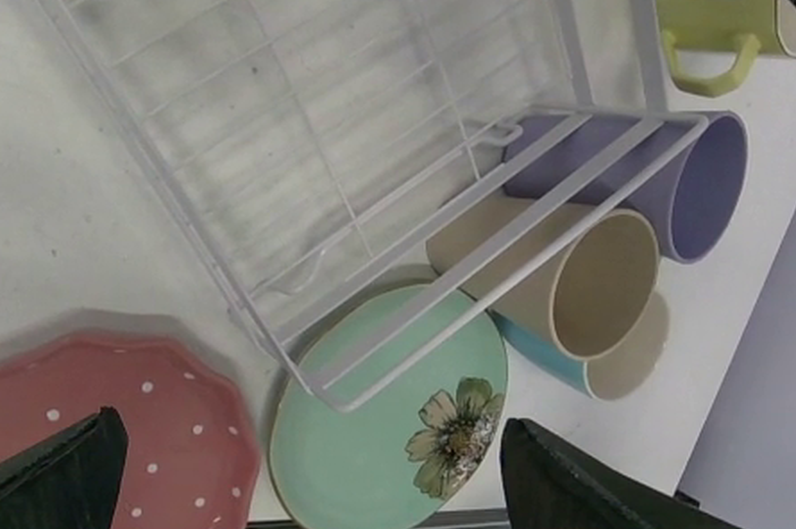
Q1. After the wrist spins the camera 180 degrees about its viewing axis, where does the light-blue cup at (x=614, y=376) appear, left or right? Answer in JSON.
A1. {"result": "left"}

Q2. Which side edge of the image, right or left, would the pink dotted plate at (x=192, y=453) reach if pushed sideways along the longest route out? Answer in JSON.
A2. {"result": "right"}

